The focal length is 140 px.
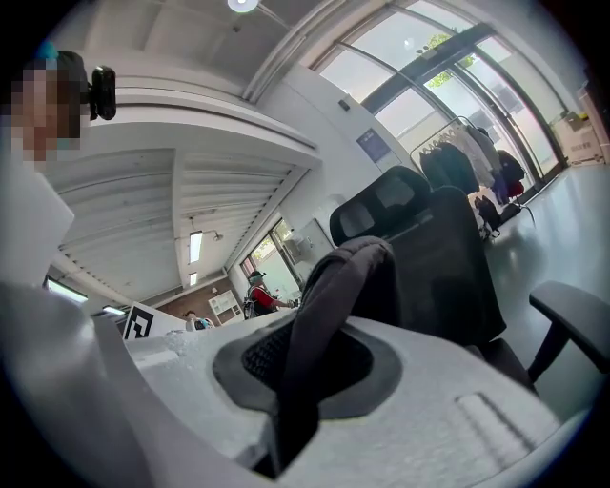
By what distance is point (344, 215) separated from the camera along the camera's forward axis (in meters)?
0.522

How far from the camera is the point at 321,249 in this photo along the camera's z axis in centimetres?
213.2

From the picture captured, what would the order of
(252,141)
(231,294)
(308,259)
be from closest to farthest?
(252,141)
(308,259)
(231,294)

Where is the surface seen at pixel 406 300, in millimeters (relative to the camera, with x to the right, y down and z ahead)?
(315, 198, 396)

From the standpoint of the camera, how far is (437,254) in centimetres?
34.5

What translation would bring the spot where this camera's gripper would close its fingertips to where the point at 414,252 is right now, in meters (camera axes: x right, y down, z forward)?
(0.332, -0.015, 0.283)

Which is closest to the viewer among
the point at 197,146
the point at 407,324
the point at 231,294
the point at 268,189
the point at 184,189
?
the point at 407,324

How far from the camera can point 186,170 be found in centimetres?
125.7

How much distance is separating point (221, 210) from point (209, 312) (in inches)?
163.46

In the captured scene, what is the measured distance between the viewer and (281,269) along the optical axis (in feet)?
12.549

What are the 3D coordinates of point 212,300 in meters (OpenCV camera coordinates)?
(-3.526, 2.224, 4.456)

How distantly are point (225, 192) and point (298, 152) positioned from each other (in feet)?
4.171

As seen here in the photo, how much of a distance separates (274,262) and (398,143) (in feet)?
12.414

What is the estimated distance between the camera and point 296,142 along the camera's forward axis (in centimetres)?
185.2

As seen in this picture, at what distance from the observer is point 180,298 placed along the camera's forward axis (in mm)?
3801

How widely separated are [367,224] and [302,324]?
0.467 meters

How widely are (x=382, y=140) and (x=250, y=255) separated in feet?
15.293

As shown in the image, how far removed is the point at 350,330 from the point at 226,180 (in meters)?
2.314

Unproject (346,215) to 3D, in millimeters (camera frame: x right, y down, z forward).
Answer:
(138, -88, 520)

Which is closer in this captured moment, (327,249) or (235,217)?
(327,249)

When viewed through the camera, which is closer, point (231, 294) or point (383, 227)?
point (383, 227)

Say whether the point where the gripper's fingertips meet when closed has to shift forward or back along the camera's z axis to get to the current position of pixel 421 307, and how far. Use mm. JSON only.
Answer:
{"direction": "forward", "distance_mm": 257}

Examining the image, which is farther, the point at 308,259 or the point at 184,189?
the point at 308,259

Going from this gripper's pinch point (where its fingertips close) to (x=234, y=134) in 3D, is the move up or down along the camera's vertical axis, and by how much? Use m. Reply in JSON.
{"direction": "up", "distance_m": 1.018}

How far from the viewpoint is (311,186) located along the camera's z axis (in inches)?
95.78

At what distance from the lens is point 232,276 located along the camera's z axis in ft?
16.915

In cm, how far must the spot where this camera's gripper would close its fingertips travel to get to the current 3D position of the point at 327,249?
199.2
